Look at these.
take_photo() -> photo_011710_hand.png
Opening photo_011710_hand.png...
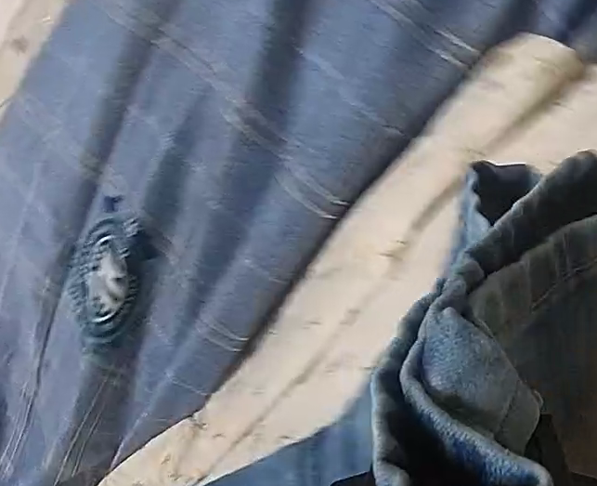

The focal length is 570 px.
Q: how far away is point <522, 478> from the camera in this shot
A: Somewhere near 3.4 inches.
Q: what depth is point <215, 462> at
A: 18.3 inches from the camera.
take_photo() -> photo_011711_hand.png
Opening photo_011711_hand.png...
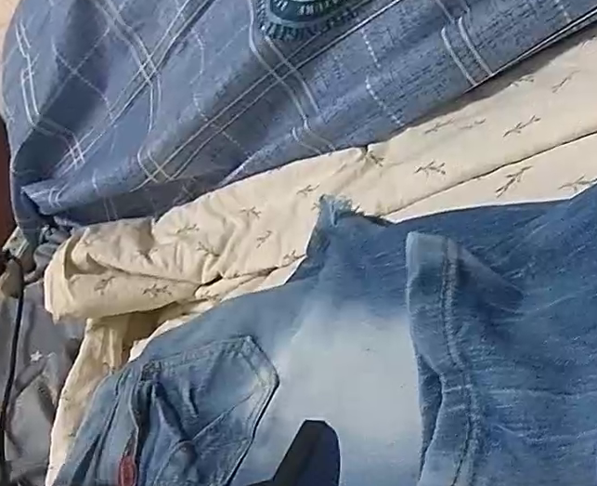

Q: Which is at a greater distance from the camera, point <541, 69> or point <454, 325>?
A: I think point <541, 69>.
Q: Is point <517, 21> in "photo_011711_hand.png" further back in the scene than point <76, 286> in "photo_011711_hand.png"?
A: No.
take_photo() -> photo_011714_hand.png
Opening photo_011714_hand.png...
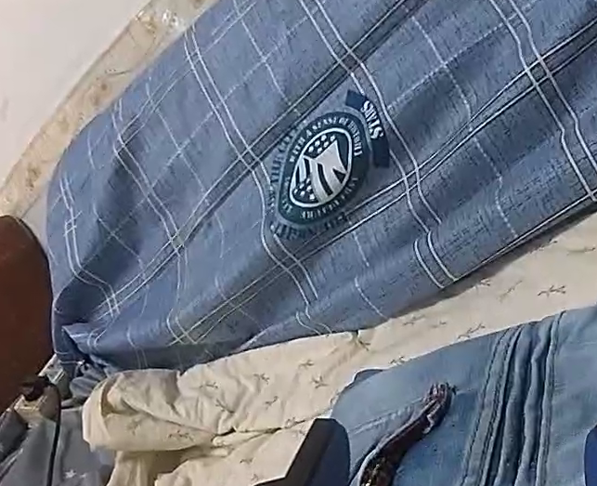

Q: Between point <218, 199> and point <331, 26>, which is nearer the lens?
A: It's point <331, 26>.
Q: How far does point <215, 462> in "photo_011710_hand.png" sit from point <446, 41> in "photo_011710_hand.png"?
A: It comes to 15.4 inches.
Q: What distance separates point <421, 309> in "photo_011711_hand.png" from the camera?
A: I'd estimate 7.9 inches.
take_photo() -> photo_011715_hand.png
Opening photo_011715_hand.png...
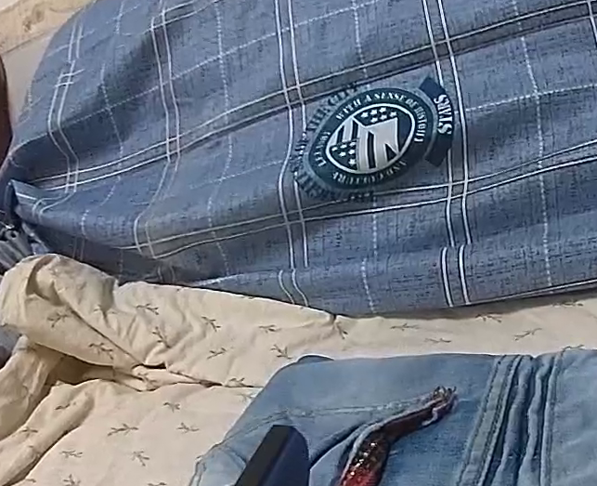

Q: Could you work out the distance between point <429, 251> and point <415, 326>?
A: That's roughly 2.7 inches.
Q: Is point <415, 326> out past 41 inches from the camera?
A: No.
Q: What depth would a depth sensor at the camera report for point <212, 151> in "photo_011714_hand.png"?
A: About 26.4 inches.
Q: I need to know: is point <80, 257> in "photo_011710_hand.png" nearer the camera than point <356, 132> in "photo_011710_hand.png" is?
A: No.
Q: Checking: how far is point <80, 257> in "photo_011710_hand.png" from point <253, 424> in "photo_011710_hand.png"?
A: Around 12.2 inches.
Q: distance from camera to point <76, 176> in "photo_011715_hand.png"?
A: Approximately 27.2 inches.
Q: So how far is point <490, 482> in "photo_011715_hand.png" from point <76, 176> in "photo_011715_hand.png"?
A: The distance is about 24.8 inches.
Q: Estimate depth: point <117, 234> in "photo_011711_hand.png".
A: That's 22.3 inches.
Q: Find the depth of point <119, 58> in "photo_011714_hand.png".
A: 39.9 inches or so.
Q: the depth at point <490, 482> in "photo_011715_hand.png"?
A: Approximately 8.4 inches.
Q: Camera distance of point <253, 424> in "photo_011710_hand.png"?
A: Point <253, 424> in "photo_011710_hand.png" sits about 17.0 inches away.
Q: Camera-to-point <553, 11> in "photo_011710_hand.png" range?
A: Depth: 15.4 inches.
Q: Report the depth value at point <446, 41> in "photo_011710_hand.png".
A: 16.2 inches.
